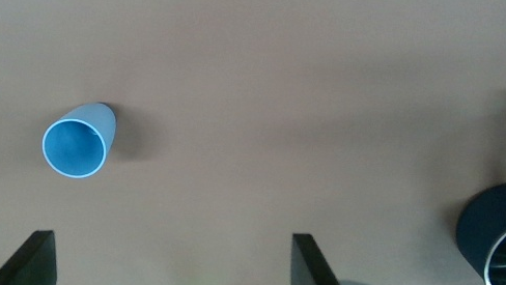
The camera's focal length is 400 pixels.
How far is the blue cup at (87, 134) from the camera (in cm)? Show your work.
Actual size ≈ 10.9 cm
Edge pixels: (53, 168), (111, 111)
Size in pixels = √((111 - 53)² + (168 - 111)²) = 81 px
Distance from the camera = focal length · actual size / size in pixels = 400 · 10.9 / 81 = 53.8 cm
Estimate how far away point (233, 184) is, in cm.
60.7
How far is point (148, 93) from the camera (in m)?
0.569
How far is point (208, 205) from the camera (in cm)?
61.9
